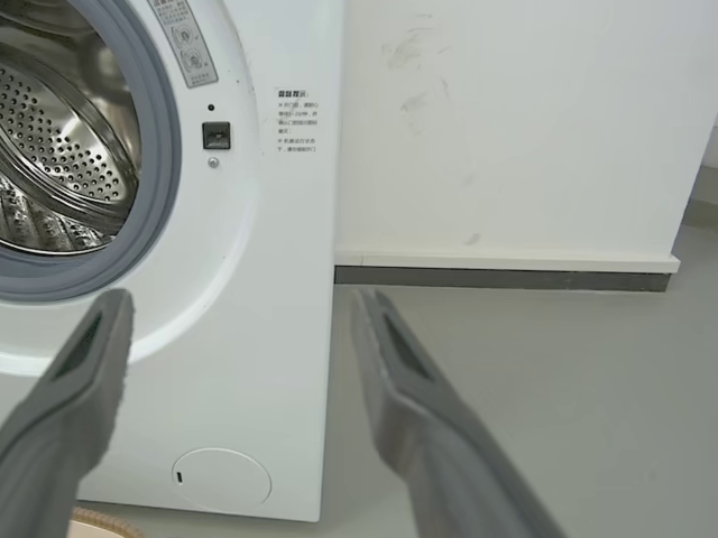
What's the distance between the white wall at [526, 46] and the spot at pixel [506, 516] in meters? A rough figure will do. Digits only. 1.04
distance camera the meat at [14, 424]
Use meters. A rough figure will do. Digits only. Not in view
